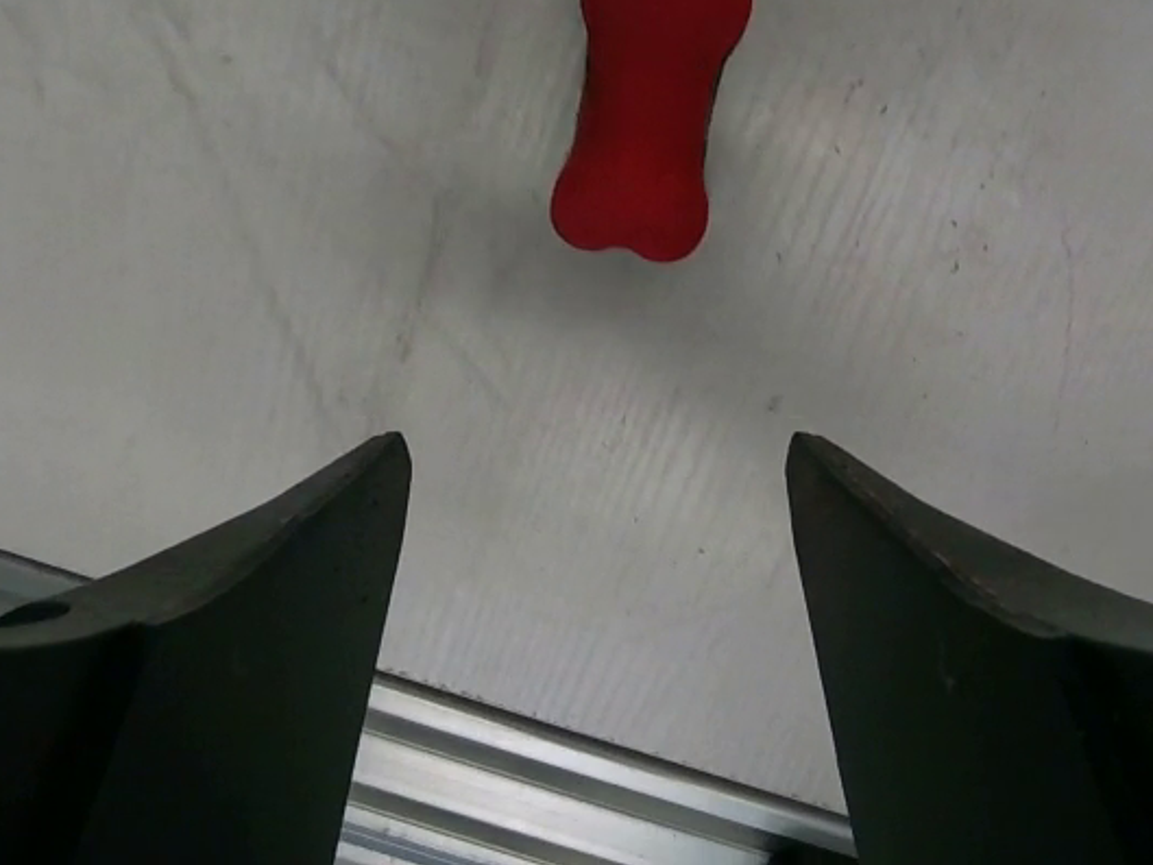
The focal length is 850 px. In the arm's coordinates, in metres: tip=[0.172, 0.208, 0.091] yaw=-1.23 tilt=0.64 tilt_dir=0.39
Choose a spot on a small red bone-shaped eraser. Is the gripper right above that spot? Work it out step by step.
Small red bone-shaped eraser: pixel (665, 16)
Where the gripper would land: (610, 345)
Error right in the picture ≈ 0.014 m
Error up in the picture ≈ 0.082 m
Picture right, in the arm's axes = (cos(yaw), sin(yaw)) = (cos(-1.23), sin(-1.23)) = (0.334, -0.942)
Picture up, in the arm's axes = (-sin(yaw), cos(yaw)) = (0.942, 0.334)
Move = error right * picture right + error up * picture up = 0.014 * (0.334, -0.942) + 0.082 * (0.942, 0.334) = (0.082, 0.014) m
New position = tip + move = (0.172, 0.208) + (0.082, 0.014) = (0.254, 0.222) m
Distance to move = sqrt(0.082^2 + 0.014^2) = 0.083 m
Lined up (within 0.02 m)? 0.083 >= 0.02, so no
